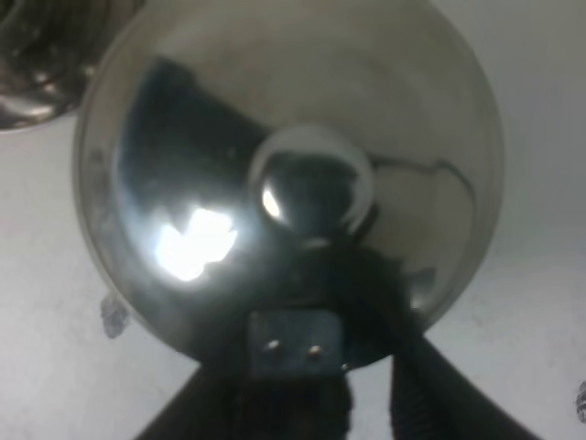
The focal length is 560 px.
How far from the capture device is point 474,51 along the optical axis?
18.5 centimetres

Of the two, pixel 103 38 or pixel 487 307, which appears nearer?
pixel 103 38

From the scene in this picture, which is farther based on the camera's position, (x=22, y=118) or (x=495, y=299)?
(x=495, y=299)

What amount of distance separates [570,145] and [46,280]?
181 millimetres

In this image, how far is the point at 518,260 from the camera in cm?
19.5

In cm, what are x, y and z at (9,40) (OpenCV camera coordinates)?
(-7.7, -4.9, 15.2)

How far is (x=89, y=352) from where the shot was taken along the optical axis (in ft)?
0.618

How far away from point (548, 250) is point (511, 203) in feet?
0.071

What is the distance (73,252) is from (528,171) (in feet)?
0.508

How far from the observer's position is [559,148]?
0.629 feet

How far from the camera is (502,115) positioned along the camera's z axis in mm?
189

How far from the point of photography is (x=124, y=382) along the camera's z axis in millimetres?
190

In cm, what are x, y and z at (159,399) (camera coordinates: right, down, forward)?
(-4.6, 6.1, 19.2)

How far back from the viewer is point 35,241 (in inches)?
7.20

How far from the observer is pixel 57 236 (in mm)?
183

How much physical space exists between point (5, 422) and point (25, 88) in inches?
4.35

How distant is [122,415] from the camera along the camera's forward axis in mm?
192

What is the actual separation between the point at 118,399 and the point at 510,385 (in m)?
0.137

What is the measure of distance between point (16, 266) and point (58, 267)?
1.3cm

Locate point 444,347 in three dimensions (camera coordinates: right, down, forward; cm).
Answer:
(5.2, 4.4, 19.7)
